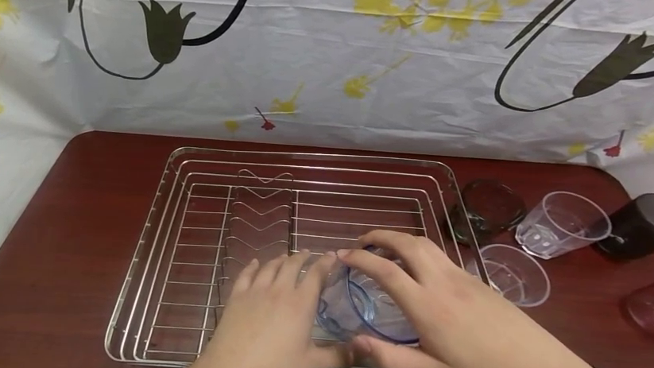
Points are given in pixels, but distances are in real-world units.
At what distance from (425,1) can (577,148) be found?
0.449m

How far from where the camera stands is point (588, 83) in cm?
56.2

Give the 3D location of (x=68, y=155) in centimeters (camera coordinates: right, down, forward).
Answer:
(-49.4, -5.8, 64.6)

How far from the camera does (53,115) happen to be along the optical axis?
1.822 ft

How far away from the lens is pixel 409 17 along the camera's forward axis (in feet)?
1.529

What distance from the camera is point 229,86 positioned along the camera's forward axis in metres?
0.549

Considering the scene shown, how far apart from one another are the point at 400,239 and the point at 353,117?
0.353 metres

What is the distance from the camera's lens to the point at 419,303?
27.6cm

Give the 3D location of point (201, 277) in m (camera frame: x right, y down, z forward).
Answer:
(-0.177, 0.147, 0.516)

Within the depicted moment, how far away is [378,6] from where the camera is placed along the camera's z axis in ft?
1.478

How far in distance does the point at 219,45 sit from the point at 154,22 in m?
0.091

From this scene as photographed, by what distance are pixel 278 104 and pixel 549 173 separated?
488mm

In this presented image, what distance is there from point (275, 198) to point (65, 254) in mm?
328

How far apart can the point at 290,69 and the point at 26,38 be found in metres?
0.359

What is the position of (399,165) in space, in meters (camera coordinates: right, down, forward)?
(0.104, -0.031, 0.574)

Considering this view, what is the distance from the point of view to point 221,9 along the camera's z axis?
1.442ft

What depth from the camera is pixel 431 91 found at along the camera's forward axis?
0.574 m

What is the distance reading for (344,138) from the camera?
2.228ft
